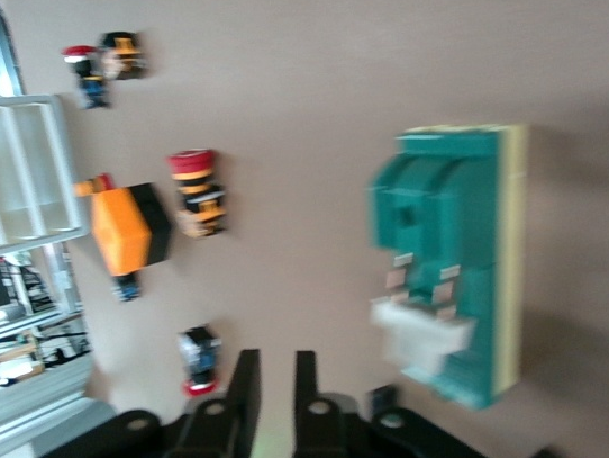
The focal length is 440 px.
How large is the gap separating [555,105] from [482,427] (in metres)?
0.16

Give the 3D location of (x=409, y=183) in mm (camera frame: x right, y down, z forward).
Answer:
(40, -17, 166)

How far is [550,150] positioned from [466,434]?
15.9cm

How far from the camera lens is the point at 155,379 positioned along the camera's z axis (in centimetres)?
76.8

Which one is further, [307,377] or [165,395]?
[165,395]

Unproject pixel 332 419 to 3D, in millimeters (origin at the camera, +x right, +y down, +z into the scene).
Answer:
(7, 49, 113)

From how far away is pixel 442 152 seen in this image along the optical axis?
0.17 metres

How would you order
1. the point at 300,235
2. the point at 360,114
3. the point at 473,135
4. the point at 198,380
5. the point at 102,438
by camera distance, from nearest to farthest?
the point at 102,438
the point at 473,135
the point at 360,114
the point at 300,235
the point at 198,380

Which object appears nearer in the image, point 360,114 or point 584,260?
point 584,260

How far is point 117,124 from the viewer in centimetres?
56.7

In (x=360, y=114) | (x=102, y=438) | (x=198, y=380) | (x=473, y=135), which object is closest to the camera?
(x=102, y=438)

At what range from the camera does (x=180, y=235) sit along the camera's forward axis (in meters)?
0.50

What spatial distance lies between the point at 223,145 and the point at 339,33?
0.16 meters

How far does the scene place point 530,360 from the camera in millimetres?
195

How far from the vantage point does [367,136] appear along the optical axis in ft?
0.77

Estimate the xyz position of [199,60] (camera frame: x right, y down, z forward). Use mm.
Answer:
(-87, -139, 356)

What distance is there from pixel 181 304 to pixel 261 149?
1.010ft

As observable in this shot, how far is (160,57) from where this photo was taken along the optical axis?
415mm

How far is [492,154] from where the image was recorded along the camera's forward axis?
160 millimetres

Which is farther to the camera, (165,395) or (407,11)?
(165,395)

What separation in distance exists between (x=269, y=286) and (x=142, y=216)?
0.685 feet

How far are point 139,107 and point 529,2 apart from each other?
431 mm

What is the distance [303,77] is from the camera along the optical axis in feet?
0.86
